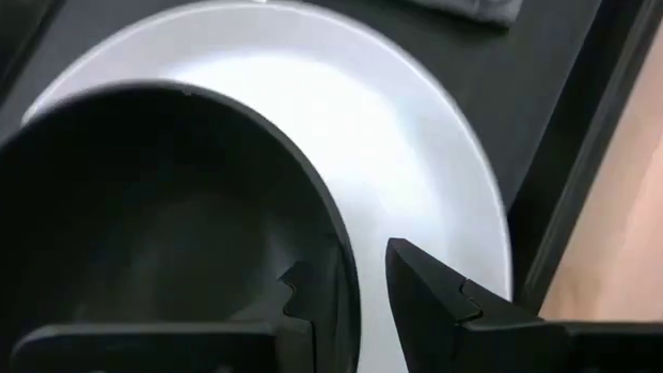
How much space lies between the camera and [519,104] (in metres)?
0.199

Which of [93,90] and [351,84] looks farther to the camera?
[351,84]

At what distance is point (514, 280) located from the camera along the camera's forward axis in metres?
0.164

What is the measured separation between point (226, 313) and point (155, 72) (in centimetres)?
14.7

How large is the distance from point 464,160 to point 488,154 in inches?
1.46

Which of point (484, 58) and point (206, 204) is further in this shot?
point (484, 58)

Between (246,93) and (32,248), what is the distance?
0.127 m

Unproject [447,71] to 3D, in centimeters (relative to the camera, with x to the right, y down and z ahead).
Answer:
(7.0, -6.9, 20.7)

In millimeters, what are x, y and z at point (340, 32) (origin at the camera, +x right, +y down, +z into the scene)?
(5, -82, 185)

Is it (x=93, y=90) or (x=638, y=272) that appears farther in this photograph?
(x=638, y=272)

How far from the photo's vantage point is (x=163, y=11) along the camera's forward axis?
23.5 centimetres

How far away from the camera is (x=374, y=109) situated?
19.3 centimetres

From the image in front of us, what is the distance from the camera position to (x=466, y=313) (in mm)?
60

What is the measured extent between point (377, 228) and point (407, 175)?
0.032 metres

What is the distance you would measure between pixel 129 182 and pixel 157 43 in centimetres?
9.3

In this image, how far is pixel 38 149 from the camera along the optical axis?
0.130 meters

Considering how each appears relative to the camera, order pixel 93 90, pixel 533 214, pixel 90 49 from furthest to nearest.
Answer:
pixel 90 49
pixel 533 214
pixel 93 90

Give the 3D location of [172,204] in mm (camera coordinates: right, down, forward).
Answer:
(-72, 8, 155)

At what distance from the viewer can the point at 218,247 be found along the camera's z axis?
0.149 m

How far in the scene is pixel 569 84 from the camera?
191 millimetres

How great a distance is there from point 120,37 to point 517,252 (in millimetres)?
241

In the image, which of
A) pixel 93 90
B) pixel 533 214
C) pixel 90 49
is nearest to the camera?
pixel 93 90

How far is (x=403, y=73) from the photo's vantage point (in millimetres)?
177
